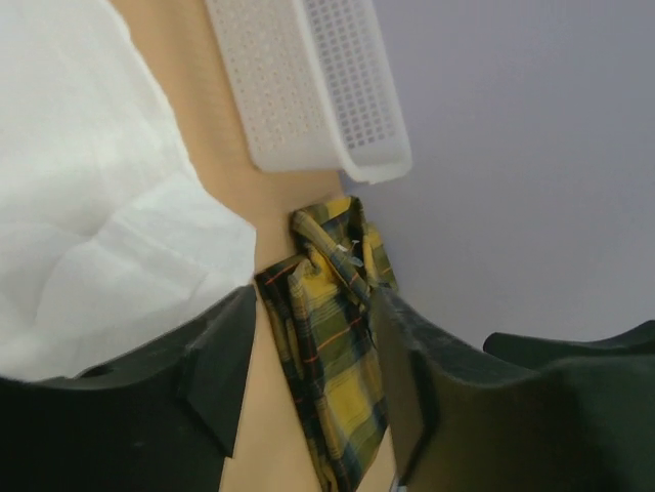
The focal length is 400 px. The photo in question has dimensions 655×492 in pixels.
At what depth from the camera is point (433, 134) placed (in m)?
0.548

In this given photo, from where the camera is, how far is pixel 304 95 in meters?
0.320

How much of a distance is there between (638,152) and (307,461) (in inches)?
19.91

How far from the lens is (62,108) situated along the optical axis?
21.7 cm

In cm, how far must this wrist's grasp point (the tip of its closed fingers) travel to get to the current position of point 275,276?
21.0

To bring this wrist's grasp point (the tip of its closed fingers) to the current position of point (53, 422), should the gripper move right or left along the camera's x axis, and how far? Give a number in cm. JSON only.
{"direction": "left", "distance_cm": 2.5}

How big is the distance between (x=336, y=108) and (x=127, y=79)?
0.327 m

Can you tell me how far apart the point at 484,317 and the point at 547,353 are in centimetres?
37.0

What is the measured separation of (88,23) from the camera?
242 mm

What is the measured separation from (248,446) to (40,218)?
21.0cm

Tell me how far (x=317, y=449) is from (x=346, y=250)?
0.694 ft

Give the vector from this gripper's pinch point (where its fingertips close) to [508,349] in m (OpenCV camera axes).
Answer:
(0.107, 0.039, 0.078)

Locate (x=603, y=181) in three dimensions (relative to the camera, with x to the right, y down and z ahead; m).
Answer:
(0.337, -0.086, 0.489)

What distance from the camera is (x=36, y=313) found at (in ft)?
0.606

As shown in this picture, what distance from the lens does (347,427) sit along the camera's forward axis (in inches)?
15.34

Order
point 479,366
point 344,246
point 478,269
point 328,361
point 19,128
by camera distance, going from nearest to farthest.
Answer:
point 479,366, point 19,128, point 328,361, point 344,246, point 478,269

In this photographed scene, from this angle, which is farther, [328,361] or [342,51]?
[342,51]

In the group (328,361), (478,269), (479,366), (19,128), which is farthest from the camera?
(478,269)

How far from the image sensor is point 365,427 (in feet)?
1.364

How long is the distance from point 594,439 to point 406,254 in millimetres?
577

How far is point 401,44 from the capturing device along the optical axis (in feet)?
1.752

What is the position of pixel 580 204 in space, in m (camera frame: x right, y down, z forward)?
(0.318, -0.060, 0.504)

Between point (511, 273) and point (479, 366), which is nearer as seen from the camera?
point (479, 366)

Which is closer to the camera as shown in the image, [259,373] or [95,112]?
[95,112]

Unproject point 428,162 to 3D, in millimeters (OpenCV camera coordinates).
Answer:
(137, -125, 559)

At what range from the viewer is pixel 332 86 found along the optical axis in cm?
54.1

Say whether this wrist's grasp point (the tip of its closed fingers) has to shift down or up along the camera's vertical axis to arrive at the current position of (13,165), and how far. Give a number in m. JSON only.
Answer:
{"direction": "up", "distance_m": 0.057}
